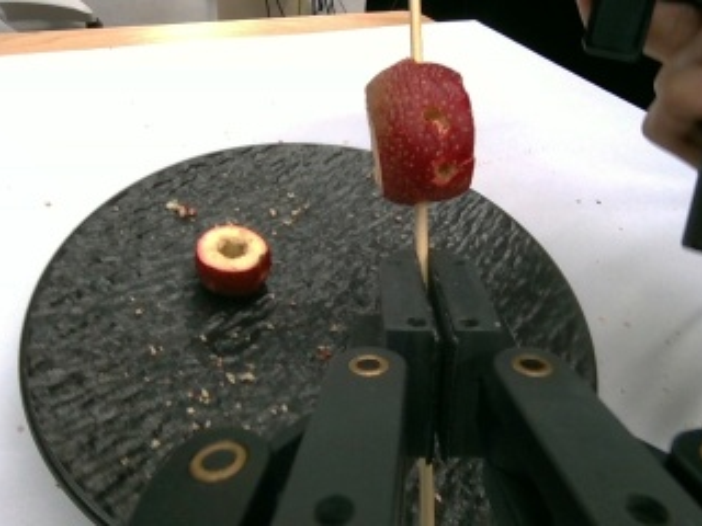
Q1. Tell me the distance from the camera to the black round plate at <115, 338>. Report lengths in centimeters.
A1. It's 16.7 centimetres away.

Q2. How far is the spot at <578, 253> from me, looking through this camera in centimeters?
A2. 26.4 centimetres from the camera.

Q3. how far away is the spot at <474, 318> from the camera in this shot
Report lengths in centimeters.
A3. Estimated at 7.8 centimetres.

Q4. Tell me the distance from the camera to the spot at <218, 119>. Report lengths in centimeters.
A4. I'd say 31.1 centimetres.

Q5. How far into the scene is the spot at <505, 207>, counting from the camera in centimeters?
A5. About 28.7 centimetres from the camera.

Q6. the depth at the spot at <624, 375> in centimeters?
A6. 20.5 centimetres or so.

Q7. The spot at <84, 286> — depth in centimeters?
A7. Roughly 17.7 centimetres from the viewpoint.

